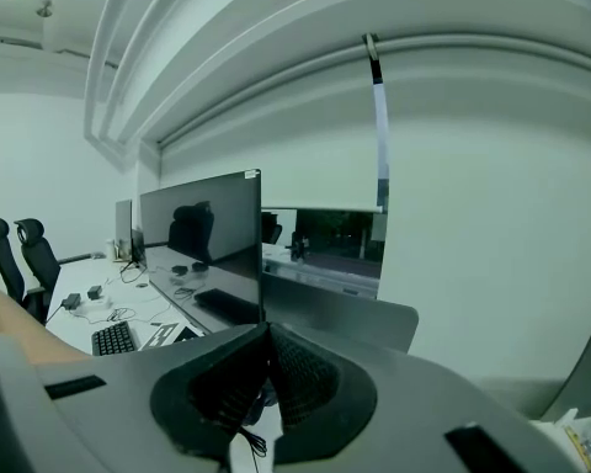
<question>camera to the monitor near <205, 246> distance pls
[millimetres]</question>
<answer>346 mm</answer>
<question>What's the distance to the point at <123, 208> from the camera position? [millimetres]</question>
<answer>918 mm</answer>
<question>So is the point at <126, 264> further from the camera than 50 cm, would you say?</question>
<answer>yes</answer>
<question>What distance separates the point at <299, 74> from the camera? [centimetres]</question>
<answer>63.9 cm</answer>
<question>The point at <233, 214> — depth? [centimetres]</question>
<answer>28.9 cm</answer>
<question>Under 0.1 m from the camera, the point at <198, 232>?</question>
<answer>no</answer>
